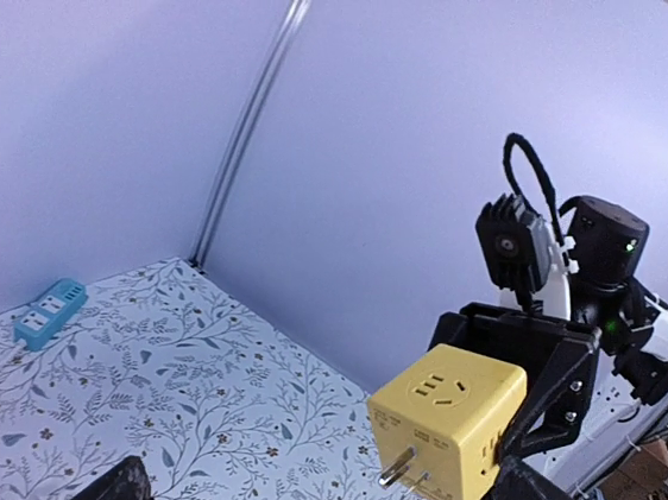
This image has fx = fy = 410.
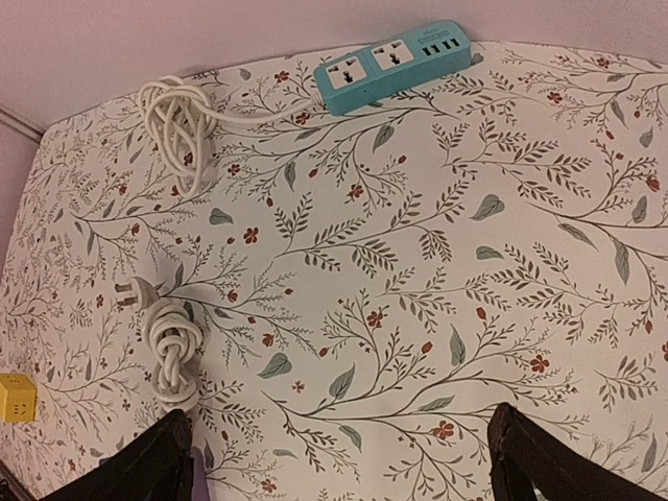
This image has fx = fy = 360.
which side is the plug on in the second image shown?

left

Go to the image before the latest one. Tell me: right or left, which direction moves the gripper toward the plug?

right

